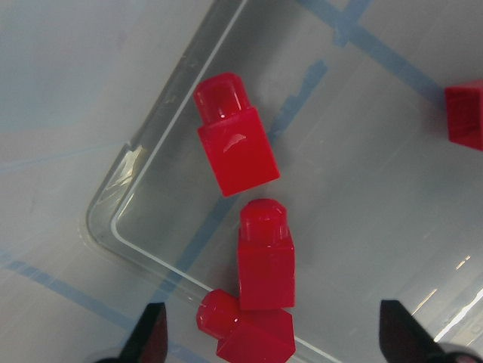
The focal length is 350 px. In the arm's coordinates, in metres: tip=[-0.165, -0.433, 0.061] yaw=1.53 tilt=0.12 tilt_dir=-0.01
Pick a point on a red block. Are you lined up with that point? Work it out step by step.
Red block: pixel (266, 254)
Spot straight below the gripper: (266, 272)
Gap right in the picture ≈ 0.001 m
Gap up in the picture ≈ 0.011 m
Picture right, in the arm's axes = (cos(yaw), sin(yaw)) = (cos(1.53), sin(1.53)) = (0.041, 0.999)
Picture up, in the arm's axes = (-sin(yaw), cos(yaw)) = (-0.999, 0.041)
Move = gap right · picture right + gap up · picture up = 0.001 · (0.041, 0.999) + 0.011 · (-0.999, 0.041) = (-0.011, 0.001) m
New position = tip + move = (-0.165, -0.433) + (-0.011, 0.001) = (-0.176, -0.432) m
Length of the move = √((-0.011)² + 0.001²) = 0.011 m
Lined up (within 0.02 m)? 0.011 < 0.02, so yes
